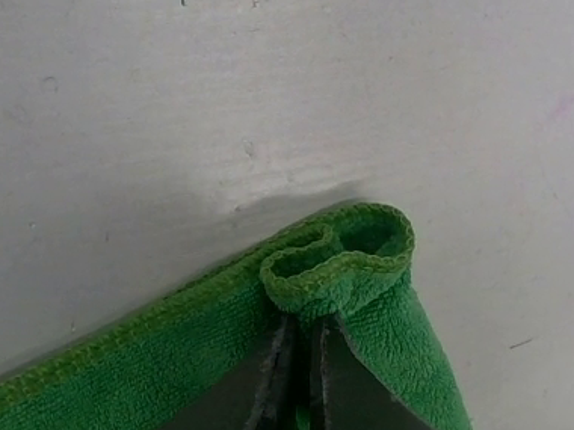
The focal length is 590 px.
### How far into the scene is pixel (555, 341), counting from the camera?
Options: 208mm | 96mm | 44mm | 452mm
208mm

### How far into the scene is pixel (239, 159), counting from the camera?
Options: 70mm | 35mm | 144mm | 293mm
144mm

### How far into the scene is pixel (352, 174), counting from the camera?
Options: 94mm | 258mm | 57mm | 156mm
156mm

